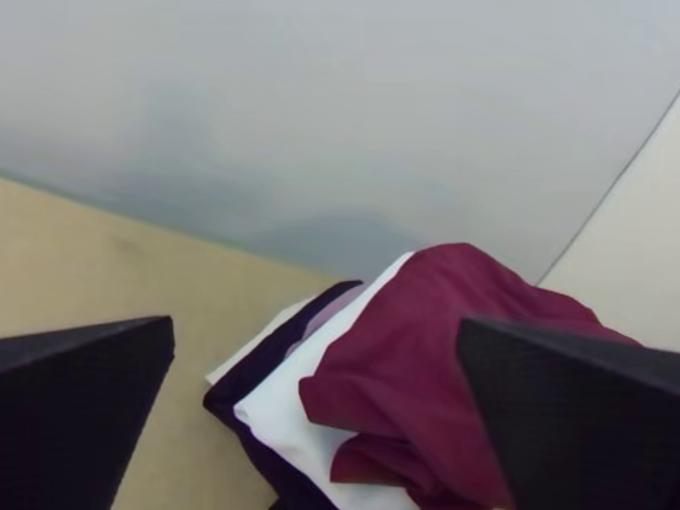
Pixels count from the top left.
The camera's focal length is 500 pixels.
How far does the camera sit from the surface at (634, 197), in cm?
roughly 63.9 centimetres
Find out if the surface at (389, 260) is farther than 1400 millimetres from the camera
no
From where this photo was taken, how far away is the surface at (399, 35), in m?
roughly 0.456 metres
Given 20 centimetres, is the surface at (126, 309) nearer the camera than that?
no
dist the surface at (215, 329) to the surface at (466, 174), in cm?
roughly 35.0 centimetres
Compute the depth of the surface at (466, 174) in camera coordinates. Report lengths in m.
roughly 0.590 metres
